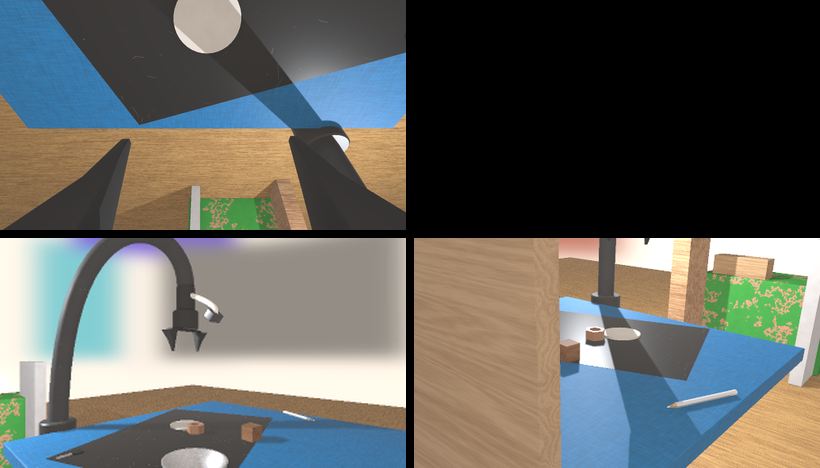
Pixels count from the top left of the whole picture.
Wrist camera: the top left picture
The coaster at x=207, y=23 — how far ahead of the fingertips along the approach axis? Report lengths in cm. 20.0
